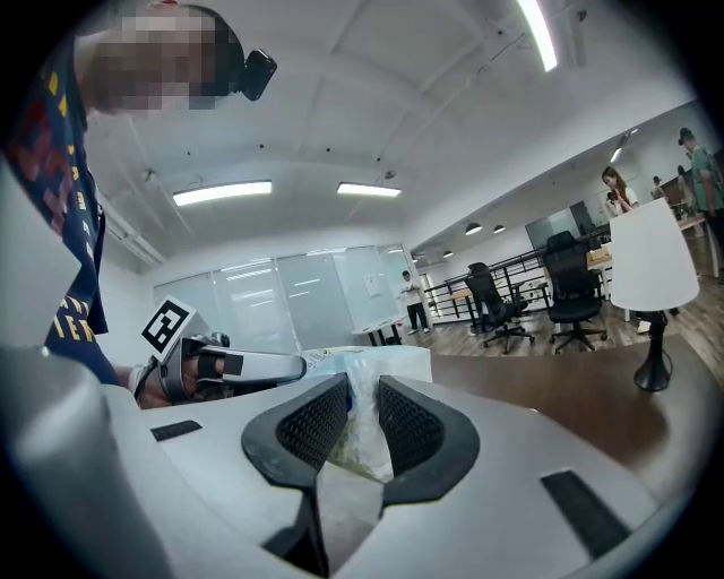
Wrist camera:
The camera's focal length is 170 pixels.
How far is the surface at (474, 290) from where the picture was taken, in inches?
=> Close to 75.2 in.
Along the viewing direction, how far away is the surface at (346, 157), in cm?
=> It's roughly 258.1 cm from the lens.
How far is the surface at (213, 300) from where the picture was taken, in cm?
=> Maybe 212.6 cm.
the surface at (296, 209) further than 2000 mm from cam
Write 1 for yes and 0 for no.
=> 1
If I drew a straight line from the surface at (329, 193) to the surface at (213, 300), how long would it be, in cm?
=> approx 288.2 cm
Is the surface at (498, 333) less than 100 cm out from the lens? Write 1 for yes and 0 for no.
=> 0
